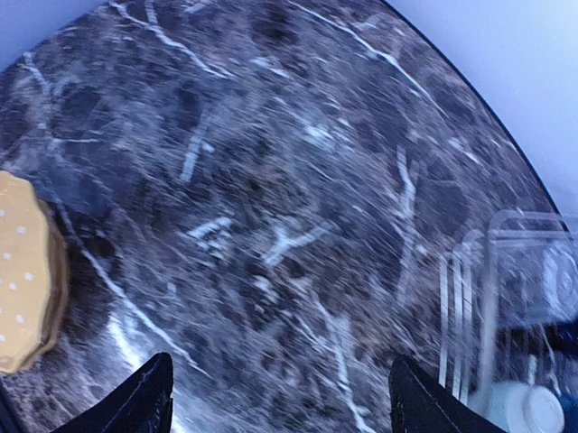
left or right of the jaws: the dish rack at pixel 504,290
Right
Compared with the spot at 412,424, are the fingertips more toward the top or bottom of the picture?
Top
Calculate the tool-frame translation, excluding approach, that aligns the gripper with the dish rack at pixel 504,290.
25.3 centimeters to the right, then 11.0 centimeters down
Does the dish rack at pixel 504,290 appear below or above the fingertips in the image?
Above
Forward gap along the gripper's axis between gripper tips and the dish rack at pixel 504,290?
15.7 centimeters
